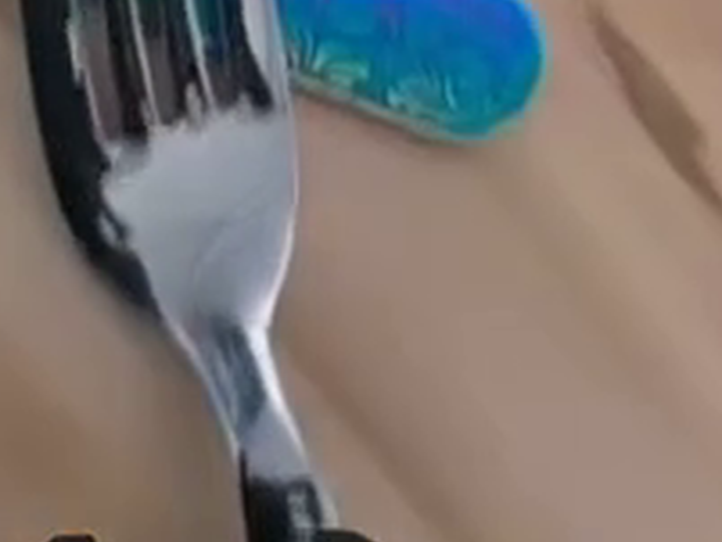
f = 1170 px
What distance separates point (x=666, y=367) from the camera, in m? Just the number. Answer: 0.143
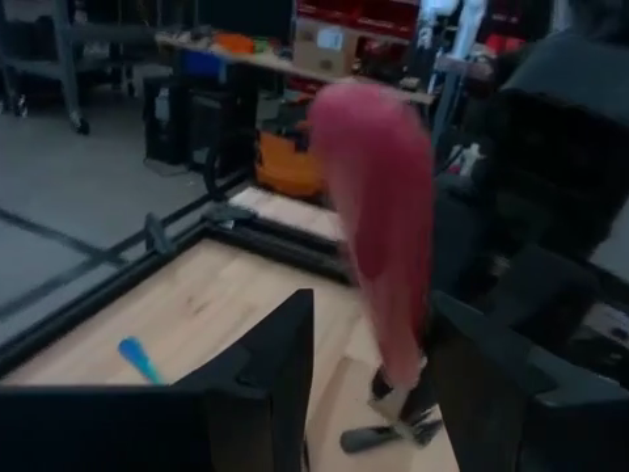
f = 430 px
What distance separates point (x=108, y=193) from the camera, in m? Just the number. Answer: 2.476
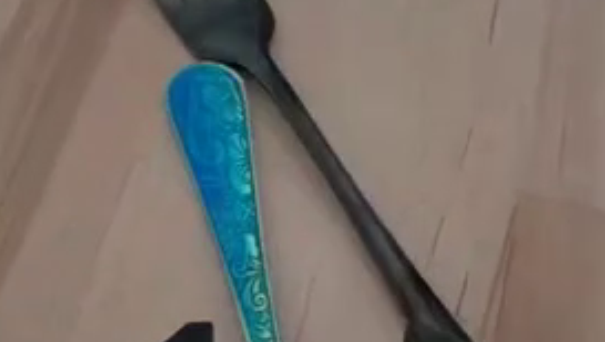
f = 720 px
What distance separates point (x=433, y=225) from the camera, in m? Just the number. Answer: 0.172
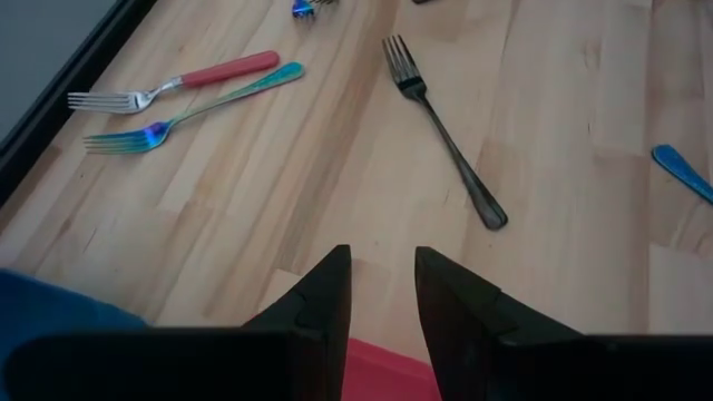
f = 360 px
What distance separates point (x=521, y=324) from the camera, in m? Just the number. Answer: 0.063
